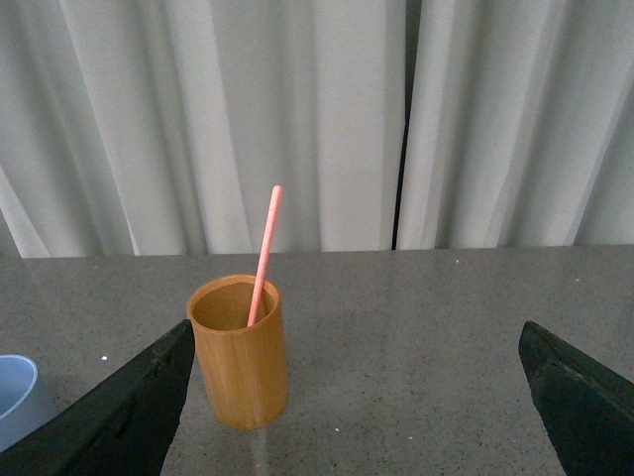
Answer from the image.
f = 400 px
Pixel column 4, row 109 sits 20.7 inches from the camera.
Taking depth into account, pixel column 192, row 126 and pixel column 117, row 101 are 3.9 inches apart.
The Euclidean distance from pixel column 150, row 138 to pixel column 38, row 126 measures 6.3 inches.
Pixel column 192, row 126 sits 22.2 inches from the camera.
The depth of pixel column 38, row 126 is 21.9 inches.
